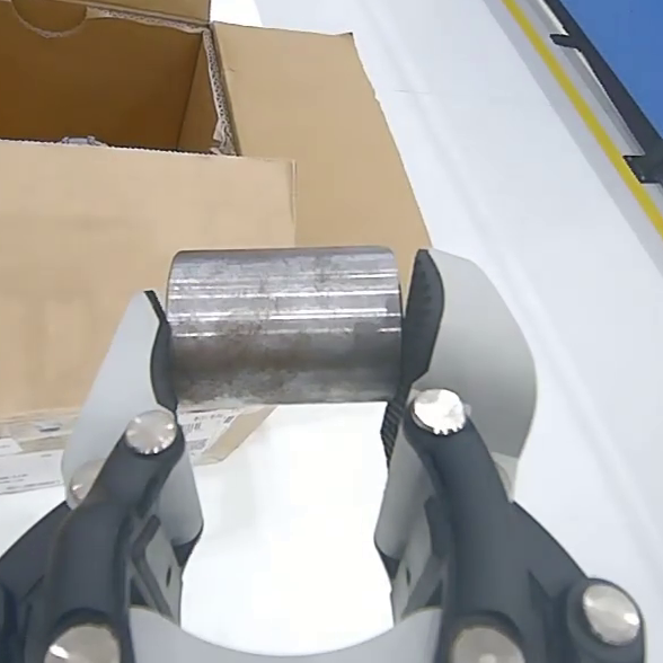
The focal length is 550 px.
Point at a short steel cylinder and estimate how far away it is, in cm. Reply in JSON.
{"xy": [280, 354], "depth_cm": 11.3}
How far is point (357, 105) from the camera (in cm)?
40.6
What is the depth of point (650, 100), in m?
2.10
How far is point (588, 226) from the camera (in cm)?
175.9
